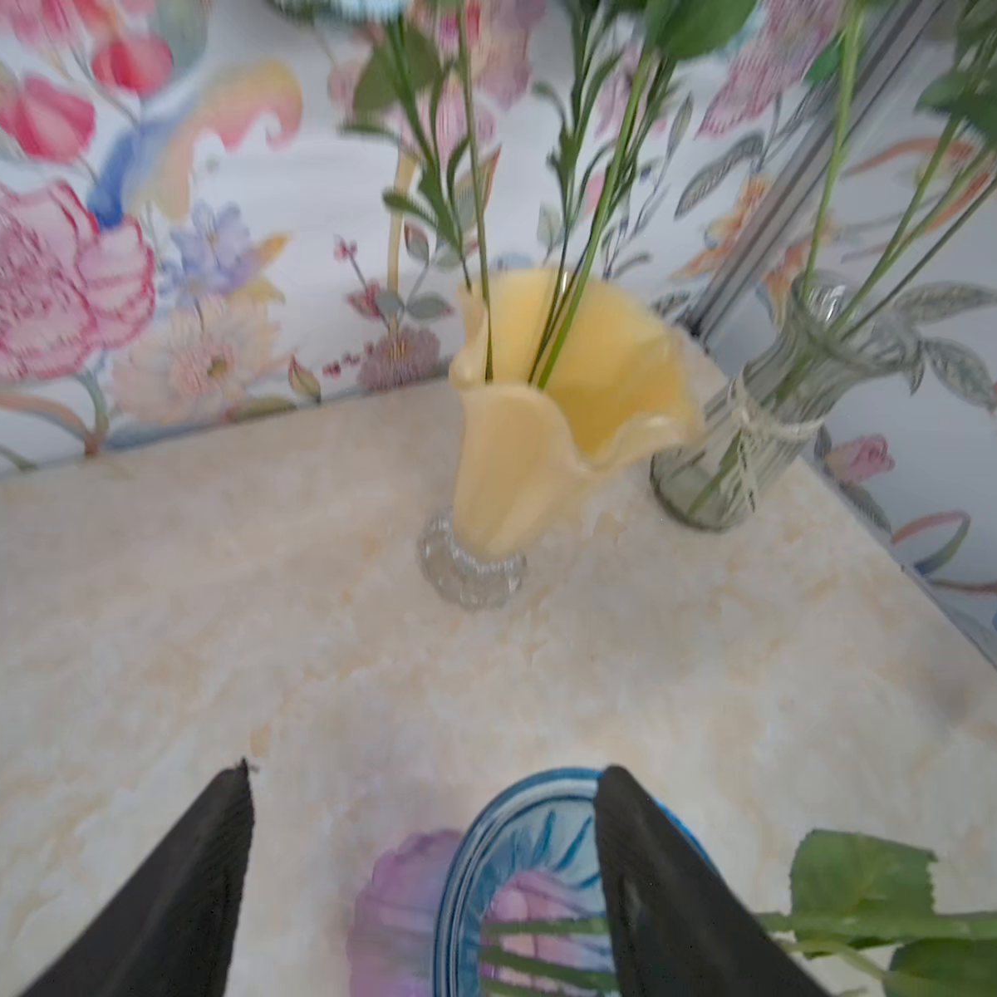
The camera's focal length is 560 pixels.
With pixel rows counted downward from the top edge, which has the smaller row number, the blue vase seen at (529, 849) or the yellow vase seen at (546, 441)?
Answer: the yellow vase
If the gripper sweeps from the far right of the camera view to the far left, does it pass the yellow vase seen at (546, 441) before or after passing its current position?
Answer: before
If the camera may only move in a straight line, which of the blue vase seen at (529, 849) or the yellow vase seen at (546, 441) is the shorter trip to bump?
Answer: the blue vase
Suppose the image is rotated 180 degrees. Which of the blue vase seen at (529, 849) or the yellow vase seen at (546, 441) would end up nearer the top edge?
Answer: the blue vase
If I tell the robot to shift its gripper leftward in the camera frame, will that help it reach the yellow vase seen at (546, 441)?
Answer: no
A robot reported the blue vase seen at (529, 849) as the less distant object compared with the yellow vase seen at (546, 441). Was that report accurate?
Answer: yes
